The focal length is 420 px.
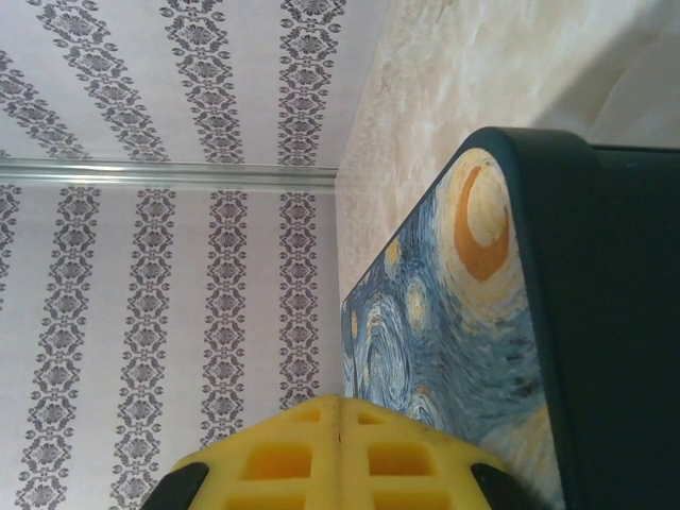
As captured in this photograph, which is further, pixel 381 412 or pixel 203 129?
pixel 203 129

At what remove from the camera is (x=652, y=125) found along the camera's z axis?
123 mm

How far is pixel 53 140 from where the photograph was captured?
2.290 feet

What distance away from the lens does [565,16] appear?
0.160 m

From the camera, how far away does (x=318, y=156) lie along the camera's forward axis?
30.88 inches

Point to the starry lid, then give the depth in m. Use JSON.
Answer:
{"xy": [446, 319], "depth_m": 0.090}

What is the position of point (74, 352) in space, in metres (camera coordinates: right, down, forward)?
(-0.453, 0.158, 0.706)

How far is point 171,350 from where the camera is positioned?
2.396 ft

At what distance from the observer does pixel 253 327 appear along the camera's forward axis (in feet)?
2.496

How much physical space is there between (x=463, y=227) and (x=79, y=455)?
804mm

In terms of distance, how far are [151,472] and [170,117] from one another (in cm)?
57.3

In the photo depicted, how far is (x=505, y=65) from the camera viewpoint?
0.202 m

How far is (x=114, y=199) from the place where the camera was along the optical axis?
78.2 centimetres

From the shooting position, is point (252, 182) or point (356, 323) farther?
point (252, 182)

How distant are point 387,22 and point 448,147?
0.221 metres

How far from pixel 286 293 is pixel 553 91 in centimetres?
65.9

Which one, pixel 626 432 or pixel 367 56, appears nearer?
pixel 626 432

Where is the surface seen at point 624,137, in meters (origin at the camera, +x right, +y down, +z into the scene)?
(0.092, -0.039, 0.133)
